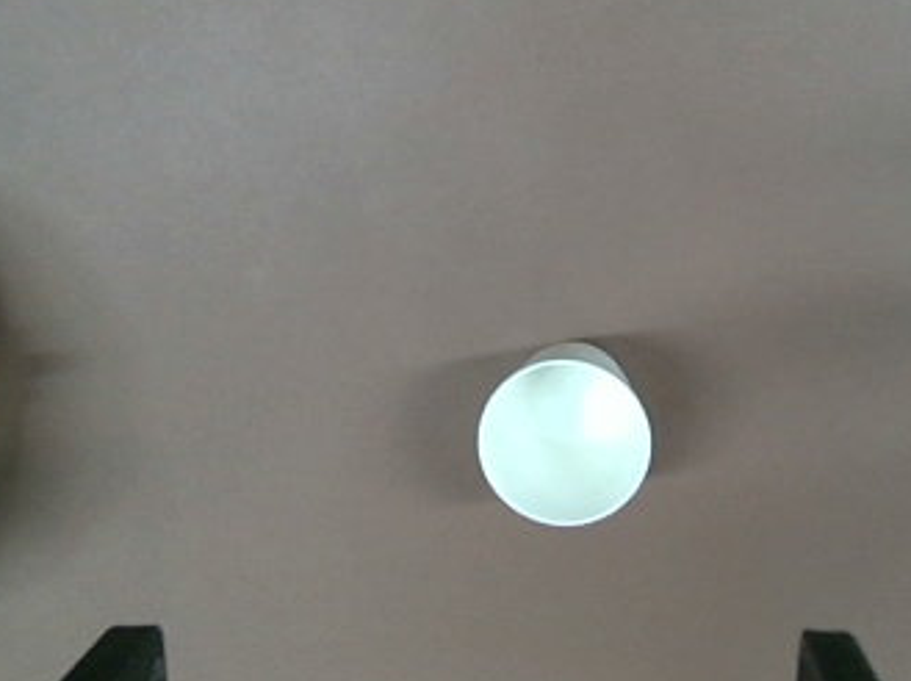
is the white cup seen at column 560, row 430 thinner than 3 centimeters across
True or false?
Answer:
false
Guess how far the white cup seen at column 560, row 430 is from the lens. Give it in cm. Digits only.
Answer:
51.0
